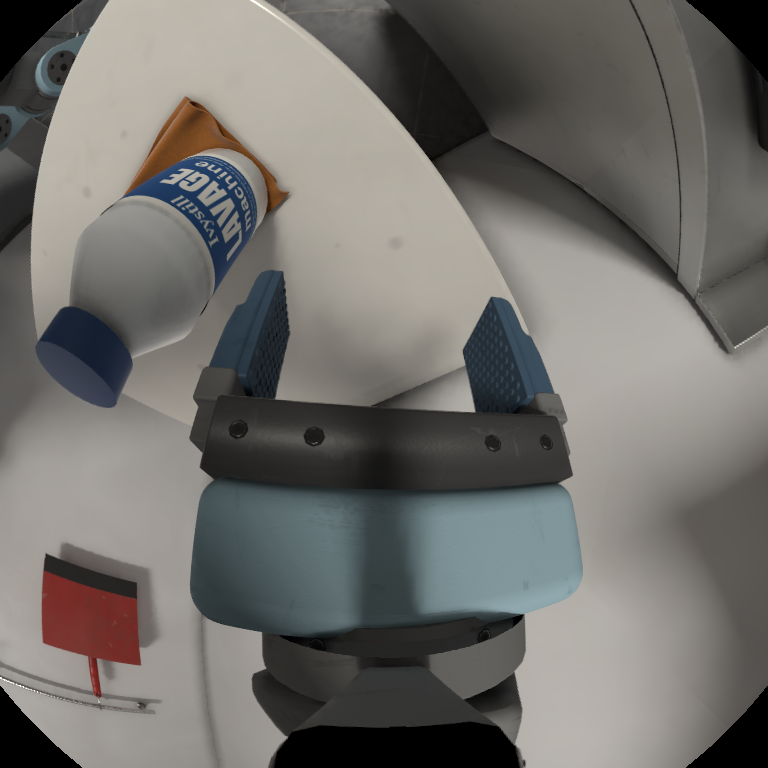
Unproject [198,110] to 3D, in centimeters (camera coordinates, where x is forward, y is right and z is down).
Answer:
(10.3, -12.1, -17.8)

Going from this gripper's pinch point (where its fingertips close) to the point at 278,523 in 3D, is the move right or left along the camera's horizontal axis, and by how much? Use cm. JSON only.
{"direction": "left", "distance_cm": 2.1}

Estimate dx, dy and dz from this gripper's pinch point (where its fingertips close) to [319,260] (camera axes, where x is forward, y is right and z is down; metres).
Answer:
(0.111, -0.057, -0.077)

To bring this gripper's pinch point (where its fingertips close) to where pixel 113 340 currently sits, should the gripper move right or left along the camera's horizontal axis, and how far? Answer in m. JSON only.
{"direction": "left", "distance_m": 0.104}

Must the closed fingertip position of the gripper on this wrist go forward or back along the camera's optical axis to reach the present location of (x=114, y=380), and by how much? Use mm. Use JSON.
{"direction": "back", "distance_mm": 47}

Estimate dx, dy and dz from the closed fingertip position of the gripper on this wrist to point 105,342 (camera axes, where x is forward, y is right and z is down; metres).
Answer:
(-0.053, -0.105, 0.016)

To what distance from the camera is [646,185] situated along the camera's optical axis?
0.177 metres

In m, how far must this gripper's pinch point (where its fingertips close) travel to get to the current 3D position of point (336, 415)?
0.073

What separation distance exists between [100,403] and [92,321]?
0.138 ft

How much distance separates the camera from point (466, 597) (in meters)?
0.047

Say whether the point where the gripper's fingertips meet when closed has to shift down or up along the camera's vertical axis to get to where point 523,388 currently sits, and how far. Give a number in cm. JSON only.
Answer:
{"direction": "down", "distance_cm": 3.3}

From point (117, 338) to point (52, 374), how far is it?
0.046 metres

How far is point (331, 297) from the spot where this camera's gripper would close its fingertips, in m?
0.165

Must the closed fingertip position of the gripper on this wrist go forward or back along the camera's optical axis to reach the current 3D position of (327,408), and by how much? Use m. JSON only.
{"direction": "back", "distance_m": 0.060}

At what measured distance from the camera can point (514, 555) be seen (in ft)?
0.173

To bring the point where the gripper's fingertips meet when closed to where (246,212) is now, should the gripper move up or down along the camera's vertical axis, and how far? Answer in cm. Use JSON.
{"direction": "up", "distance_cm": 7.4}

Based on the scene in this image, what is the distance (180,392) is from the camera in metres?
0.404

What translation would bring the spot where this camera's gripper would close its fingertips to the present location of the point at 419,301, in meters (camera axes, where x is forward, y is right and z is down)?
(0.156, 0.035, -0.051)

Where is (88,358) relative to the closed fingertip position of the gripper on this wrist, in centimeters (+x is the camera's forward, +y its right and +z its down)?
(-6.1, -10.6, 2.2)

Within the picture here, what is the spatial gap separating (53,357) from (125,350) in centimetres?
3.4
